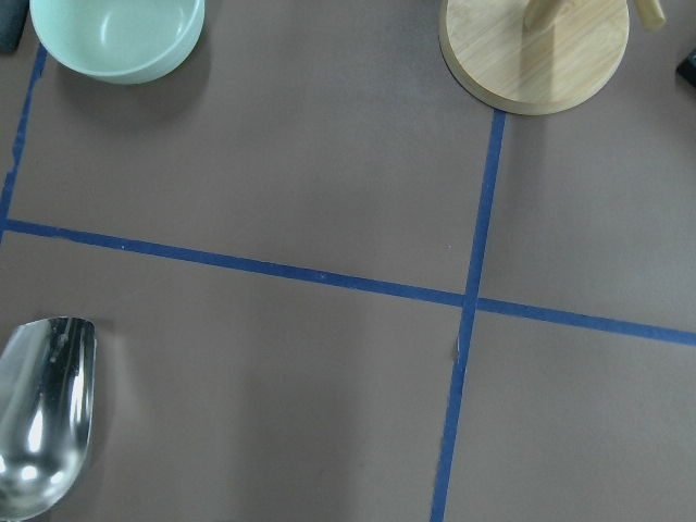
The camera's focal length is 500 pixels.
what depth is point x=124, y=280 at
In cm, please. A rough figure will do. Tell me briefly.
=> Roughly 42 cm.
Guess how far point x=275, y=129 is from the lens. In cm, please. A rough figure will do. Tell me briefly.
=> That's 42 cm.
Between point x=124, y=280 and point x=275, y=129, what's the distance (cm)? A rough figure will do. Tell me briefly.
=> 18 cm or so.
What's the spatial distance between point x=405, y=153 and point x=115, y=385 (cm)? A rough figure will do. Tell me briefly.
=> I'd say 30 cm.
